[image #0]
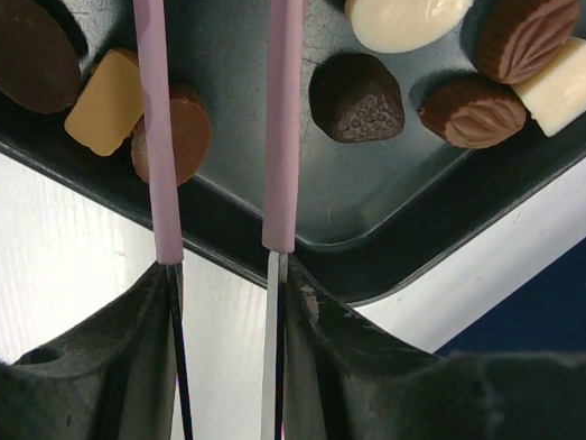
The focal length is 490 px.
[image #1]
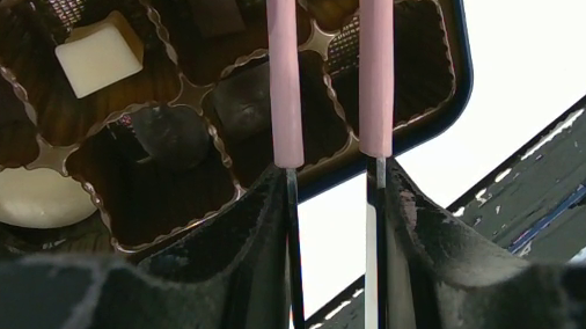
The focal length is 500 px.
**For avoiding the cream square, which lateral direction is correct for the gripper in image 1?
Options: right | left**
right

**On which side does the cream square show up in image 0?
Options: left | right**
right

